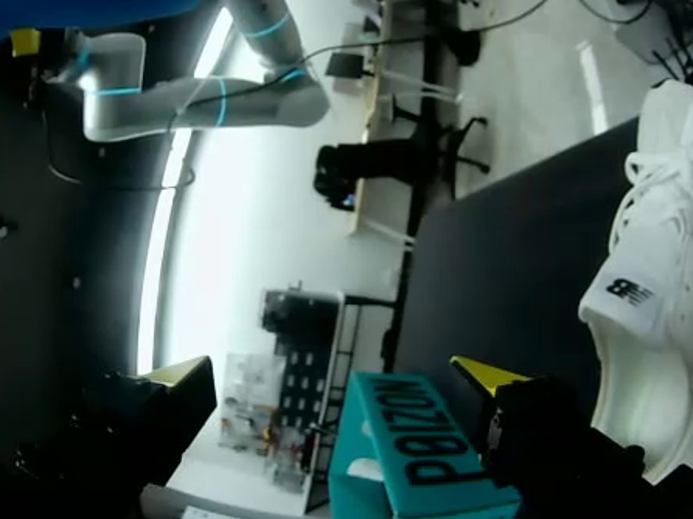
### Out of the surface at (448, 463) and the surface at (289, 333), which is closer in? Answer in a sentence.
The closer one is the surface at (448, 463).

### Give me the range from the camera to the surface at (386, 339). Measure in cm. Tell me briefly.
Roughly 314 centimetres.

### Less than 200 centimetres from the camera: is that where the surface at (243, 300) is? Write 1 for yes and 0 for no.
0

### Report the depth value at the surface at (344, 376). Measure in cm. Answer in a sentence.
It's roughly 320 centimetres from the lens.

### How much is the distance from the surface at (243, 300) to the surface at (448, 463)? Measure in cm. Tell me briefly.
Approximately 300 centimetres.

### Depth reading at the surface at (92, 358)? Measure in cm. Tell me briefly.
Depth: 261 centimetres.

### At what distance from the camera does the surface at (249, 383) appear? Measure in cm. Tell me briefly.
Roughly 284 centimetres.

